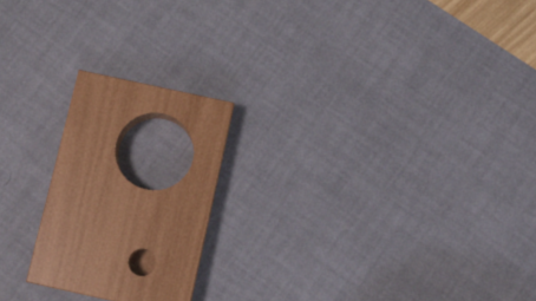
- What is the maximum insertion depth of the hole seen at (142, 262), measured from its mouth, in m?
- 0.010 meters.
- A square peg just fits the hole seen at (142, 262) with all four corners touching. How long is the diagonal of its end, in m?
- 0.012 meters.
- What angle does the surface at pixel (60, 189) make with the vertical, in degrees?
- 90°.
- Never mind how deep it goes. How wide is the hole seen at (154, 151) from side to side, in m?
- 0.035 meters.
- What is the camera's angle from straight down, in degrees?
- 11°.
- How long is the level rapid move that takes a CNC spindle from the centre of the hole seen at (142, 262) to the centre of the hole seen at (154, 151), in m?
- 0.050 meters.
